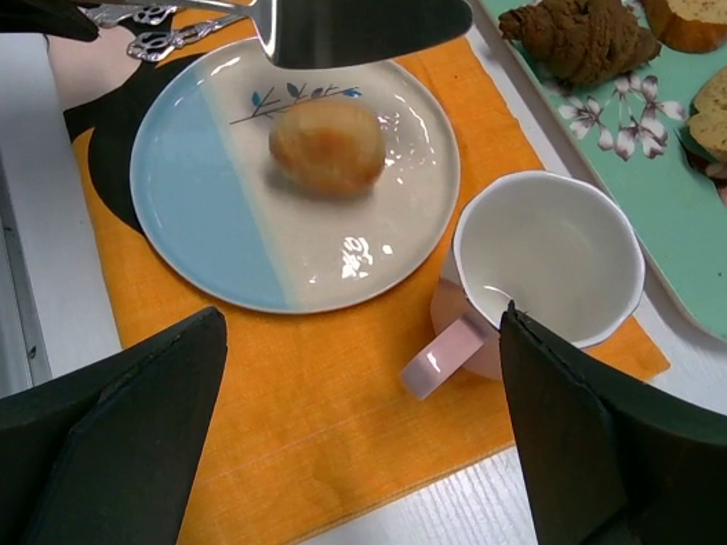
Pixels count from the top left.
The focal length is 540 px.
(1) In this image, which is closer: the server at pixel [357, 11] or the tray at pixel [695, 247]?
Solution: the server
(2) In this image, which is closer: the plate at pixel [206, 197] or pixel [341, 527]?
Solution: pixel [341, 527]
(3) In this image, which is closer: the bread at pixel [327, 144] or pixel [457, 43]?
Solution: the bread at pixel [327, 144]
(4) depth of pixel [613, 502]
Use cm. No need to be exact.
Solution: around 8 centimetres
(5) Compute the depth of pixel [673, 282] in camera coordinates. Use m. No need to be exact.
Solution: around 0.34 metres
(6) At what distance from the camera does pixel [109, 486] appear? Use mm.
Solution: around 85 millimetres
